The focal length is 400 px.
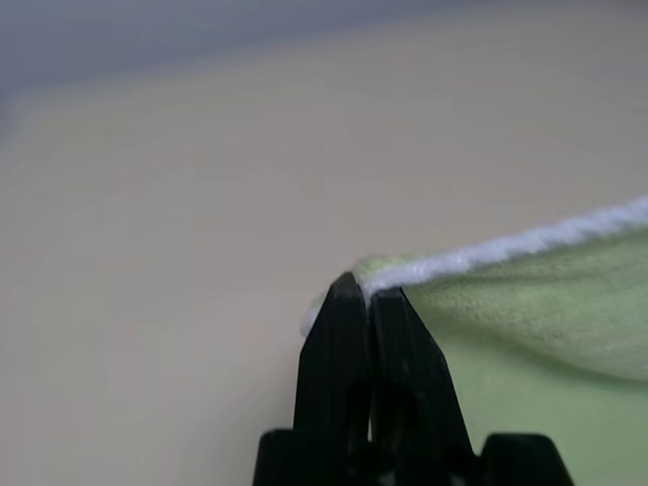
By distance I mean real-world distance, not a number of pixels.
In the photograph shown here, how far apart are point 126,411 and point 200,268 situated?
9.9cm

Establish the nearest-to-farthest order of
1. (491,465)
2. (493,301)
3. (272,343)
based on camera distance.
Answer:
(491,465) < (493,301) < (272,343)

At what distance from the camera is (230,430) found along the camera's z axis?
0.654 feet

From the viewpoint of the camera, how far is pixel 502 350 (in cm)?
18.1

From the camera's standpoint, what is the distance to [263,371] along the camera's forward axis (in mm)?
219

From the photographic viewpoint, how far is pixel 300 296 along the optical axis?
0.815 feet

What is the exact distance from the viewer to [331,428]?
0.065 m

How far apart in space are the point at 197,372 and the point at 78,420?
66 millimetres

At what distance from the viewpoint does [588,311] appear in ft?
0.549

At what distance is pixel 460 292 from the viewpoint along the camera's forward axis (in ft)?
0.516

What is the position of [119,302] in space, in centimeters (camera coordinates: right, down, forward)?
(-13.6, 3.6, 25.9)

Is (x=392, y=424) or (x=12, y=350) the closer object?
(x=392, y=424)

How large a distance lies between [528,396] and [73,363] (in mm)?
247

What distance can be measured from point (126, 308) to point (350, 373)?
0.224m

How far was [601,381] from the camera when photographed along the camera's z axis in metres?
0.176

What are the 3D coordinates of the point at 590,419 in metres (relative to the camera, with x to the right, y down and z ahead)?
(0.115, 0.074, 0.170)

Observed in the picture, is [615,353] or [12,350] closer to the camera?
[615,353]

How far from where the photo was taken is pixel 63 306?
0.262 m

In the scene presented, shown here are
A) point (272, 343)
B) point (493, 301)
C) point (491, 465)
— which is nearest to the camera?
point (491, 465)

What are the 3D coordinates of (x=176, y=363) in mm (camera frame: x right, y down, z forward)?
(-86, 66, 225)

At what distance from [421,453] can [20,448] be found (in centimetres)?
23.4

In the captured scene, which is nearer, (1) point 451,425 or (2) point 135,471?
(1) point 451,425
